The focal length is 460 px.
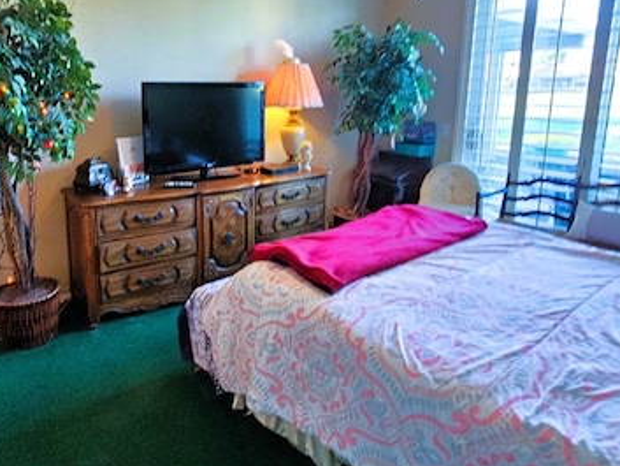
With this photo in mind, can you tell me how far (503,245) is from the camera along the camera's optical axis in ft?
8.17

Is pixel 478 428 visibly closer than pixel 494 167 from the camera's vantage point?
Yes

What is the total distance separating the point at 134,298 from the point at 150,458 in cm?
112

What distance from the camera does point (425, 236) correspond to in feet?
7.82

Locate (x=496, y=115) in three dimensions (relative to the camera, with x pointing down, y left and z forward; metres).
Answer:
(-0.91, -1.34, 3.67)

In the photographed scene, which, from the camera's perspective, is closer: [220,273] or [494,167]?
[220,273]

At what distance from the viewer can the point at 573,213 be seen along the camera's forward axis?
3.30 m

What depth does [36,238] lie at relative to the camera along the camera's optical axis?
8.63 feet

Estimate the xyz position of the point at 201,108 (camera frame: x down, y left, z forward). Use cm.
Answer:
(-84, 75, 293)

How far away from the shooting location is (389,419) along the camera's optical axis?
1475mm

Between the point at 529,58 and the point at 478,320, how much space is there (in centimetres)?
246

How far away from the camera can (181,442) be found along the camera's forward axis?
6.24 ft

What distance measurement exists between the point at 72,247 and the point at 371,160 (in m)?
2.50

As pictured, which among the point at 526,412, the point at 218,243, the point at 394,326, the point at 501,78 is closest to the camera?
the point at 526,412

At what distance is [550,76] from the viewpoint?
336 centimetres

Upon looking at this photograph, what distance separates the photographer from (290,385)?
1732 mm

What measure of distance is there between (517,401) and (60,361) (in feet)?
6.78

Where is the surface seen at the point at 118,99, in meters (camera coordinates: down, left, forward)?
(-0.88, 1.26, 2.76)

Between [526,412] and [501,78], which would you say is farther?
[501,78]

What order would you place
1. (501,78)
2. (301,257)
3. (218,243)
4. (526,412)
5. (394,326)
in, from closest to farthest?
(526,412) < (394,326) < (301,257) < (218,243) < (501,78)

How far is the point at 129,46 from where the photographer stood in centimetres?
271

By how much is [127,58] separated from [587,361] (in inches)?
108

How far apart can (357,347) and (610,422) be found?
0.61 m
